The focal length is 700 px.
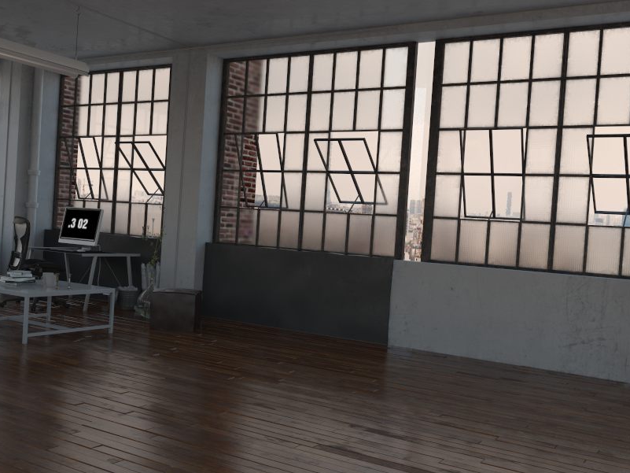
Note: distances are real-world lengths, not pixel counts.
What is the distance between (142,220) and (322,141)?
10.2 feet

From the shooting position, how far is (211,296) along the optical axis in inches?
333

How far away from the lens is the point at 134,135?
9432 millimetres

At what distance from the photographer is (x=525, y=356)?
21.3 ft

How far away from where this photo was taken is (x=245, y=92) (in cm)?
845

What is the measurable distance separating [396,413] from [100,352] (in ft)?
8.98

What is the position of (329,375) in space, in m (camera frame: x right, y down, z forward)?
(0.12, 1.11, 5.54)

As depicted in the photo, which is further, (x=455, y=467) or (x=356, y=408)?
(x=356, y=408)

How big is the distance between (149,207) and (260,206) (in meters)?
1.72

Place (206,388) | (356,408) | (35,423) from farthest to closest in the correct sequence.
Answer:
(206,388) > (356,408) > (35,423)

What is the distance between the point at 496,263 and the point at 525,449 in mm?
3115

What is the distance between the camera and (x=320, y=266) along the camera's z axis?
25.2 ft

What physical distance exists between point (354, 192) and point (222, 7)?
243 centimetres

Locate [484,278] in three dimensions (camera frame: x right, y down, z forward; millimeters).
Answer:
(1632, 403, 6719)

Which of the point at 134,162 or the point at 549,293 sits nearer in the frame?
the point at 549,293

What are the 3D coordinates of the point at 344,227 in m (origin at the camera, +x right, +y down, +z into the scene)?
(0.32, -0.10, 7.71)

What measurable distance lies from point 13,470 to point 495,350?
469 cm

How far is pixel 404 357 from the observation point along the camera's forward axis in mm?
6539

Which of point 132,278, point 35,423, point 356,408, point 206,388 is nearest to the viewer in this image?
point 35,423

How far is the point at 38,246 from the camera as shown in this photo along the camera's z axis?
10065 millimetres

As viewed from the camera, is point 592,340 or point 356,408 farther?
point 592,340

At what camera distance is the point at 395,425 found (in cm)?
421

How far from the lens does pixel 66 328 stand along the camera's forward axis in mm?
6488
